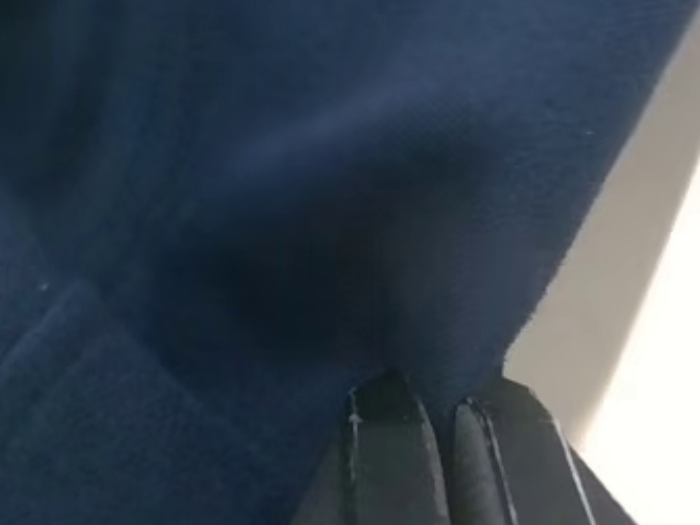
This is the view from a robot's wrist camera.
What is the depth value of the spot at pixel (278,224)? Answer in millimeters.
Approximately 93 mm
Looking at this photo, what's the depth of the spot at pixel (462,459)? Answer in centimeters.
Approximately 7.4 cm
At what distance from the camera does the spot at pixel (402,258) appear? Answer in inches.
Approximately 3.5 in
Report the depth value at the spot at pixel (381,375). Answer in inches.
Approximately 3.2 in
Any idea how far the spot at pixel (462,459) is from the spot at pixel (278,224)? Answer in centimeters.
Approximately 3.4 cm
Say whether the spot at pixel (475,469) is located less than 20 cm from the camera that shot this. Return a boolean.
True
